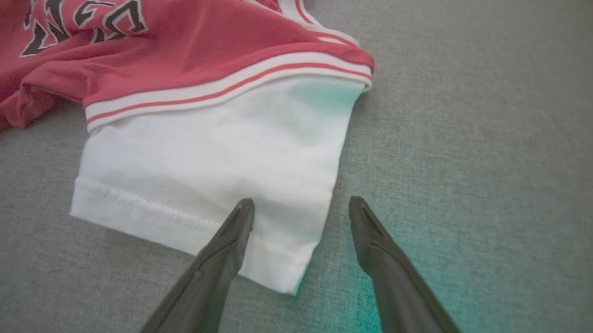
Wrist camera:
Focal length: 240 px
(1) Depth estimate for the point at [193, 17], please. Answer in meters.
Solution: 0.15
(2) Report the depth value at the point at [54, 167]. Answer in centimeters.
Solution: 13
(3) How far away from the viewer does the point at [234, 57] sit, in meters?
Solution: 0.15
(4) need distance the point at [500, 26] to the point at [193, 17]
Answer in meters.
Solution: 0.23
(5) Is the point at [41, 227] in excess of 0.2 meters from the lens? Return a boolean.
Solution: false
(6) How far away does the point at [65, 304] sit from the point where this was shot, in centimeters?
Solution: 10
